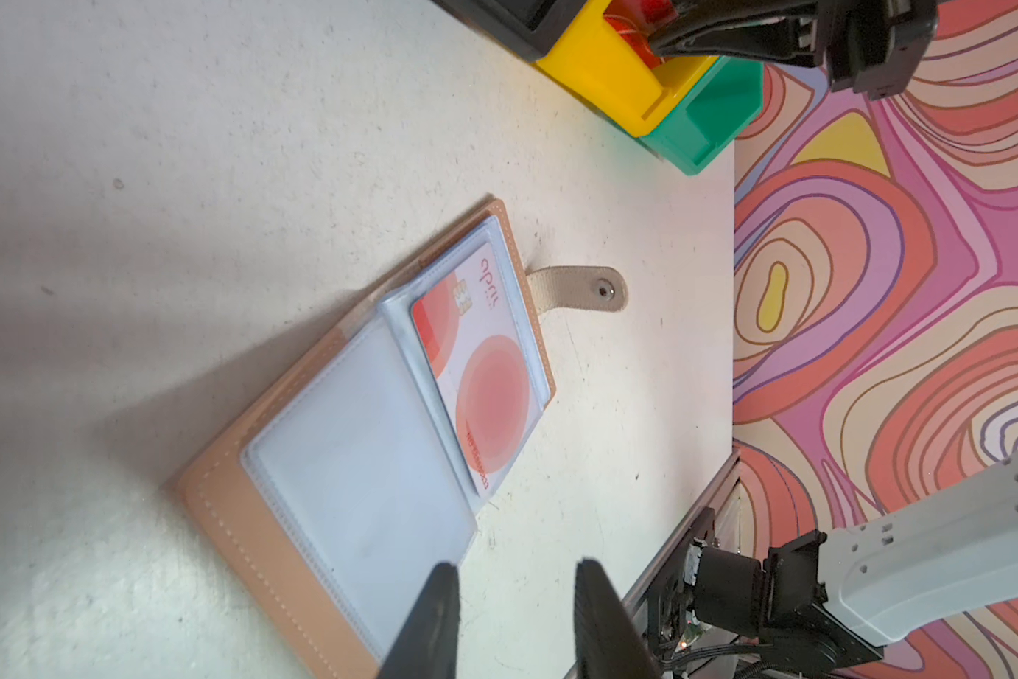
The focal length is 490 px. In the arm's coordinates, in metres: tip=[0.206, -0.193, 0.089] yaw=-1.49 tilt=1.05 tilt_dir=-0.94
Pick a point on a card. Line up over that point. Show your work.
Card: pixel (461, 315)
Where the gripper would land: (303, 518)
Gap right in the image ≈ 0.069 m
Gap up in the image ≈ 0.051 m
Image right, in the arm's axes = (cos(yaw), sin(yaw)) = (cos(-1.49), sin(-1.49)) = (0.081, -0.997)
Image up, in the arm's axes = (-sin(yaw), cos(yaw)) = (0.997, 0.081)
Move = gap right · image right + gap up · image up = 0.069 · (0.081, -0.997) + 0.051 · (0.997, 0.081) = (0.056, -0.065) m
Target = tip + move = (0.206, -0.193) + (0.056, -0.065) = (0.262, -0.258) m
Distance to move = √(0.056² + (-0.065)²) = 0.086 m
Lined up already (within 0.02 m)? 0.086 ≥ 0.02, so no
